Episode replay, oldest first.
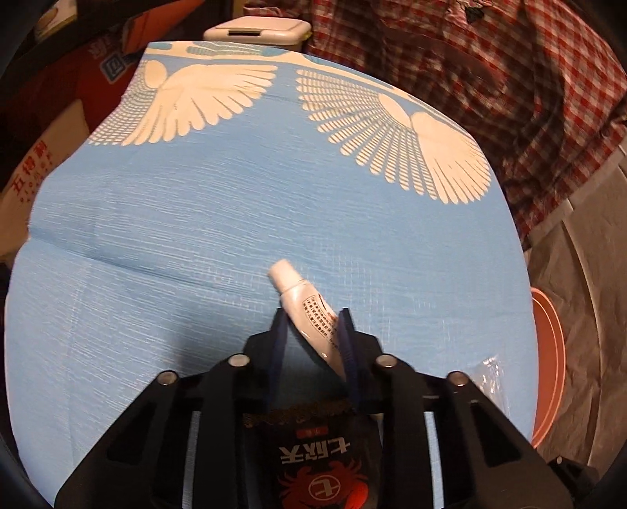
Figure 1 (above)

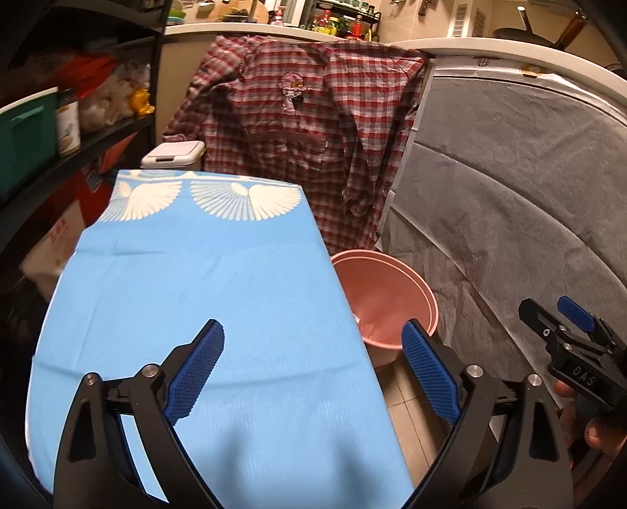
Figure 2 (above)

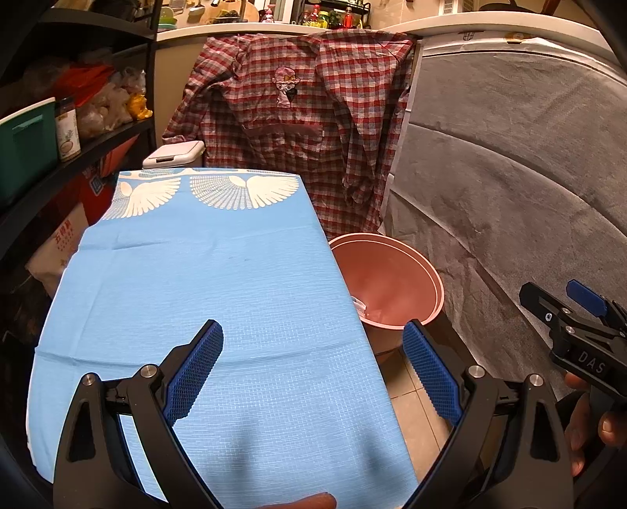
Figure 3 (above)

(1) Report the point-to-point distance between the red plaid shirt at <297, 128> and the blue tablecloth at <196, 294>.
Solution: 65.4 centimetres
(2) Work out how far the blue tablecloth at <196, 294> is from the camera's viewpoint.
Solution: 27.6 centimetres
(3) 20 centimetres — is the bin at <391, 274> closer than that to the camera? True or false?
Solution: false
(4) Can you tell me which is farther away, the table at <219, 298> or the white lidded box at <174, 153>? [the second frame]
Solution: the white lidded box
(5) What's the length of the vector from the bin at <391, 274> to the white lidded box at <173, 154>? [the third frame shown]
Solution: 74.3 centimetres
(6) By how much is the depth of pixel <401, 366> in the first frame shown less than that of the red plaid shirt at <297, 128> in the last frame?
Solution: 64.7 centimetres
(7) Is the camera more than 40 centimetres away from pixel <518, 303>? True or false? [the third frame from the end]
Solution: false
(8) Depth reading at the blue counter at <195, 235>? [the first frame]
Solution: 13.1 centimetres
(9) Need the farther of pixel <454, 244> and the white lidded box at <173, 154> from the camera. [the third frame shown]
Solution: the white lidded box at <173, 154>
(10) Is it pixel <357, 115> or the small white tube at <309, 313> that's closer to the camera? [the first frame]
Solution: the small white tube at <309, 313>
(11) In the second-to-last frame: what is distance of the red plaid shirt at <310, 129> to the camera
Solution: 70.9 centimetres
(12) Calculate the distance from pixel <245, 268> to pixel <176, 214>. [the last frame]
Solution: 22.5 centimetres
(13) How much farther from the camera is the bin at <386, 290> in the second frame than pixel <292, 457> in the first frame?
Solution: 47.1 centimetres
